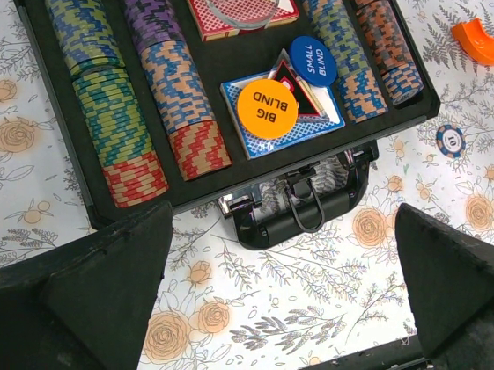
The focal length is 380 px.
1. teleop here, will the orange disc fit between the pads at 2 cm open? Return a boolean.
False
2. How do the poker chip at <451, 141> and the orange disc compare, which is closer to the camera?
The orange disc.
